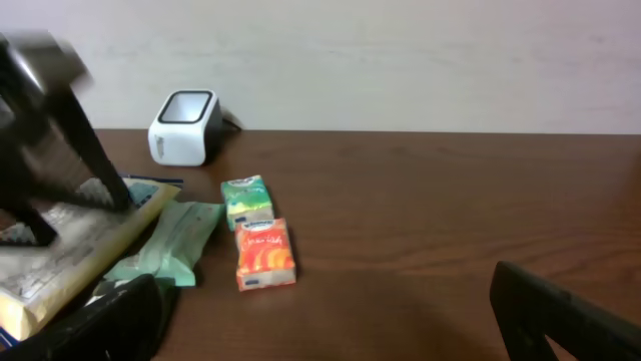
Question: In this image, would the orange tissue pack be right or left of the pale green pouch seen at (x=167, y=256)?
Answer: right

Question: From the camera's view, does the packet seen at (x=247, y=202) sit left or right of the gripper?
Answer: left

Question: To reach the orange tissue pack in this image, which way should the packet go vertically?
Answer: down

